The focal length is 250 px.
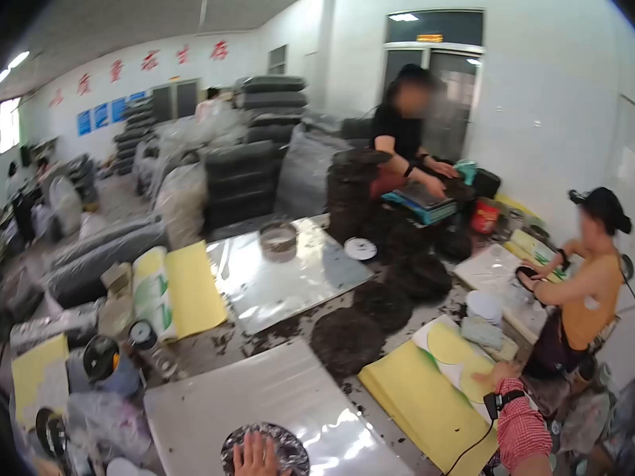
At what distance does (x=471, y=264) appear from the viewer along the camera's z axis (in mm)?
965

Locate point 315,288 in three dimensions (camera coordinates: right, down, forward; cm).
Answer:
(-0.9, 17.5, 83.9)

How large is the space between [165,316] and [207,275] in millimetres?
251

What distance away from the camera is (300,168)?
7.330ft

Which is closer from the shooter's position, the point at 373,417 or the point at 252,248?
the point at 373,417

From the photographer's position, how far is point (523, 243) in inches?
42.85

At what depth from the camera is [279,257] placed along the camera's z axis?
38.18 inches

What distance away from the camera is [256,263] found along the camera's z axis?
934mm

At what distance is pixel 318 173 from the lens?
208.9cm

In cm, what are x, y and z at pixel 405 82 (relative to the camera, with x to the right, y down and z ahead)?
(52.5, -96.4, 121.3)

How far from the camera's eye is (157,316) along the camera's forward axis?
0.63 m

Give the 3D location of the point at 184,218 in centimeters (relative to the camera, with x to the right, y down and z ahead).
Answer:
(-107.2, -16.9, 175.8)

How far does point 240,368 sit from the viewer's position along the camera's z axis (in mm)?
554

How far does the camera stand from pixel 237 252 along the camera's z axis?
0.99 metres

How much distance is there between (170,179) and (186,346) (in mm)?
1765

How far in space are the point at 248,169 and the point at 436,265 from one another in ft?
6.97

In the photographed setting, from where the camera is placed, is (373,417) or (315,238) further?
(315,238)

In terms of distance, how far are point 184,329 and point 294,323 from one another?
350mm

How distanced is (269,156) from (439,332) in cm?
229.1

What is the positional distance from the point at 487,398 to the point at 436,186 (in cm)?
94.6
